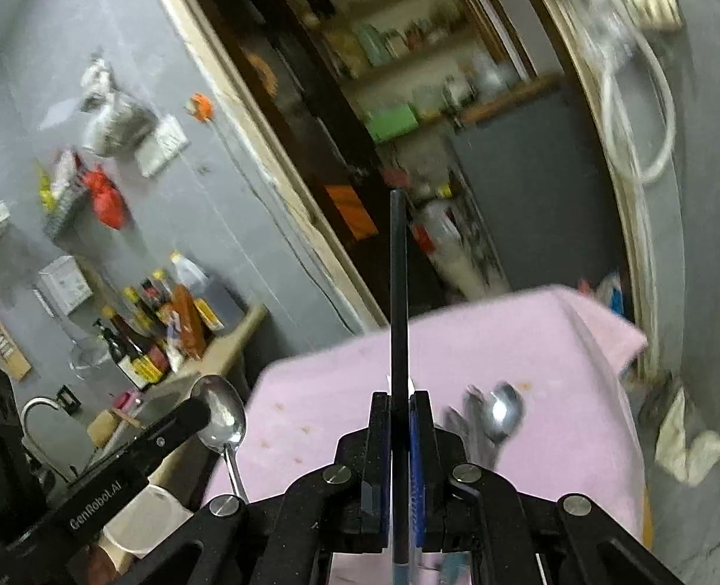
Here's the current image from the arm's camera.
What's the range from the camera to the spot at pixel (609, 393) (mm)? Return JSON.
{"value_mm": 255}

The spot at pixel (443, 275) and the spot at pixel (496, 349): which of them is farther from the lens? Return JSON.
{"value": "spot at pixel (443, 275)"}

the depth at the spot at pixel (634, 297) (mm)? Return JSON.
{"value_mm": 762}

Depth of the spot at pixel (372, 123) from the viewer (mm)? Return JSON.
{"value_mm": 1685}

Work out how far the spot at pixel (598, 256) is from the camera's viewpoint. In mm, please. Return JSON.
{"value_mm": 1026}

